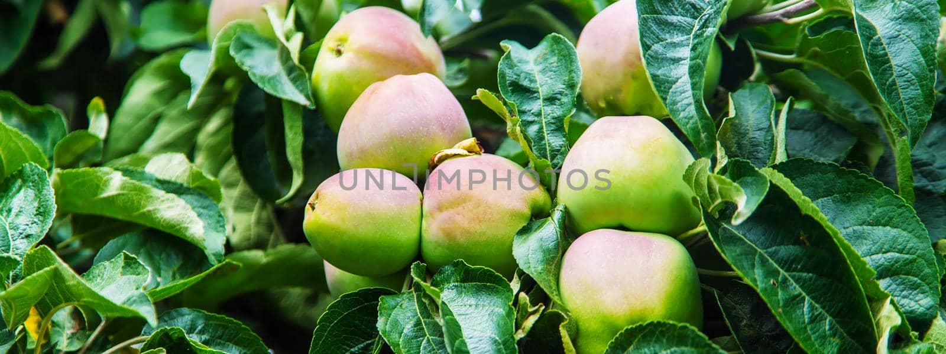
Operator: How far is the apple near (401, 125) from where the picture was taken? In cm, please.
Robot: 48 cm
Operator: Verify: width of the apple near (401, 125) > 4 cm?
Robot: yes
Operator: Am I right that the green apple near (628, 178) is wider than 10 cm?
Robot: no
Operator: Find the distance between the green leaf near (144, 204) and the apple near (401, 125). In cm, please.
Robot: 15 cm
